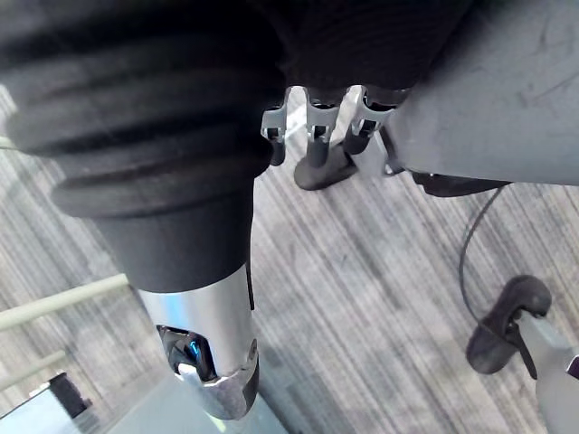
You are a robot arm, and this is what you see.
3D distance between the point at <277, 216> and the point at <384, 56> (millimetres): 495
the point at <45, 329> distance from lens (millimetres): 770
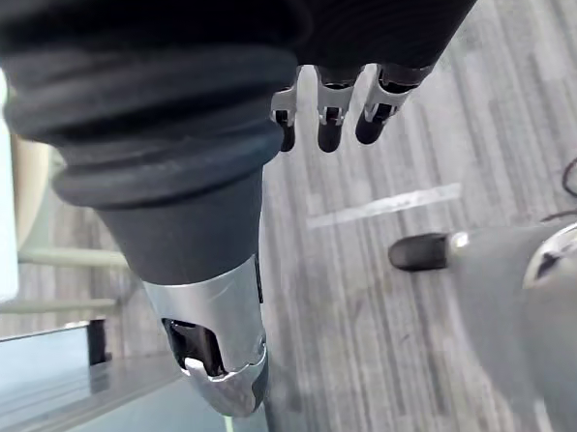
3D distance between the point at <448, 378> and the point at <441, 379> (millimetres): 12
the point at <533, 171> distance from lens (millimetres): 546
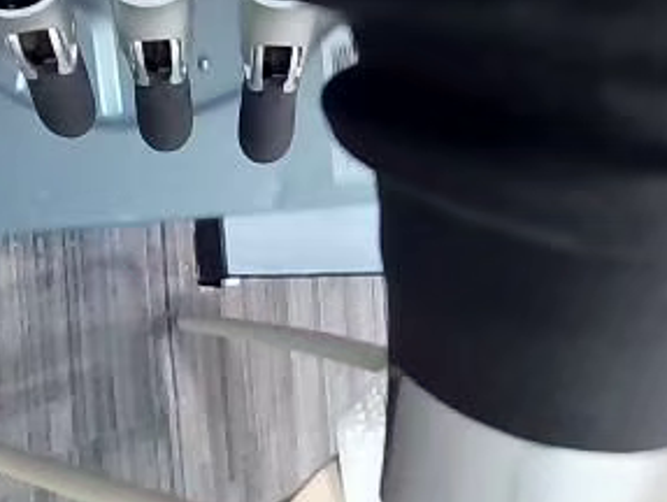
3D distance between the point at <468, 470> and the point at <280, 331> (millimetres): 795
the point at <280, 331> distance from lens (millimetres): 861
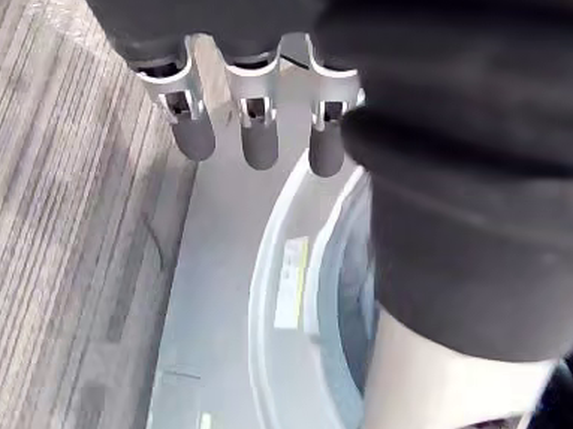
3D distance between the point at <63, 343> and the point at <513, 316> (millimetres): 533
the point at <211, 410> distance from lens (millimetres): 446
